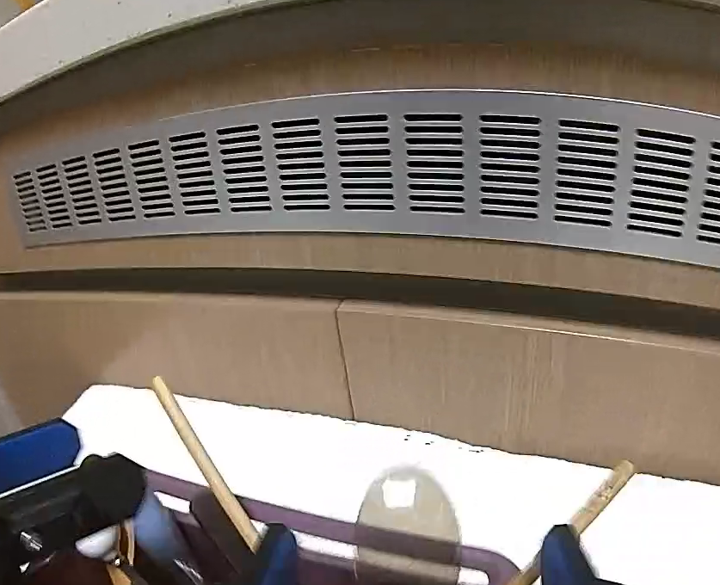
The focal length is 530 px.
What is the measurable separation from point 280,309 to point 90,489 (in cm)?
23.4

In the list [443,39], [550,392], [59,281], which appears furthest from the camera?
[59,281]

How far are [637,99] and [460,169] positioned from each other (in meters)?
0.096

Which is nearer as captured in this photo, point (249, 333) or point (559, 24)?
point (559, 24)

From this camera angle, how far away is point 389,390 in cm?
35.1

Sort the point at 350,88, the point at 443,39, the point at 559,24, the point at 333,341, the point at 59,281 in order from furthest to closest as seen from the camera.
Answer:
the point at 59,281, the point at 333,341, the point at 350,88, the point at 443,39, the point at 559,24

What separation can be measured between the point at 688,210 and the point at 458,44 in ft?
0.450

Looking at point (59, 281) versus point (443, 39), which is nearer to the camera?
point (443, 39)

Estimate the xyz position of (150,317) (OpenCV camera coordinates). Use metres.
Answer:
(-0.168, 0.015, 0.401)

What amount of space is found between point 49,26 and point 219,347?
26.8 cm

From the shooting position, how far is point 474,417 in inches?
13.18

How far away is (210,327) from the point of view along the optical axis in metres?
0.382

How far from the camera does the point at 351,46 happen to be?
250mm

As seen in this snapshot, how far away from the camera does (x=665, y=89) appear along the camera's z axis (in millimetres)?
205

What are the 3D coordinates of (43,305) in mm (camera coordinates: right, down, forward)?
(-306, -2, 448)

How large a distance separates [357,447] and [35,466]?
23.1 centimetres

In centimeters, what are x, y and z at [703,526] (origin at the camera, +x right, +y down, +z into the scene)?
(20.7, 13.4, 24.7)

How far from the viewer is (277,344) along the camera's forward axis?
367 millimetres

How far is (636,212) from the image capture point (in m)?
0.236

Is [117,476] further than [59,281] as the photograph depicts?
No

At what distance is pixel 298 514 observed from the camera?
0.600 ft

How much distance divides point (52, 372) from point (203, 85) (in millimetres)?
376

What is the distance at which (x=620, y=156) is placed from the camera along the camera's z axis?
0.745 feet
